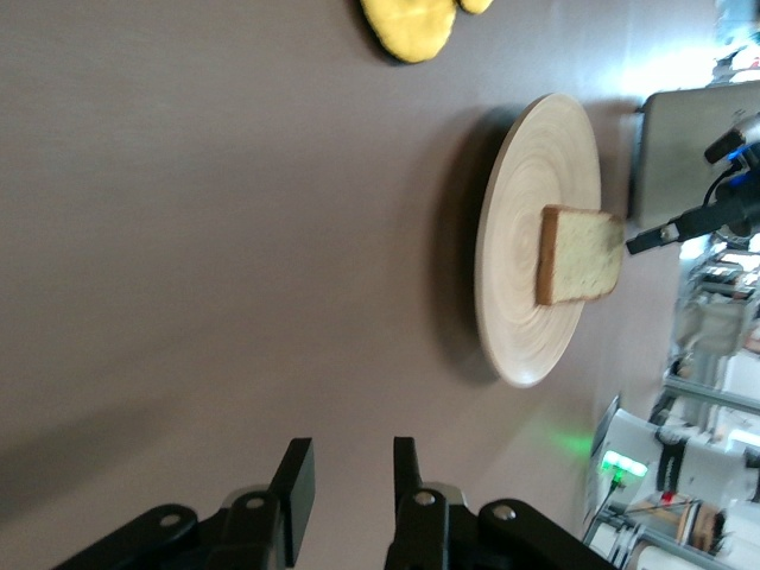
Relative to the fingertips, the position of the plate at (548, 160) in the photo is higher.
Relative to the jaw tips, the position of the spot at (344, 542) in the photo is lower.
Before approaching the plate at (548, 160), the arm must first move 7.3 inches right and 6.7 inches up.
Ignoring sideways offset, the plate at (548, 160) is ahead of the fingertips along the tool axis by 13.4 inches.
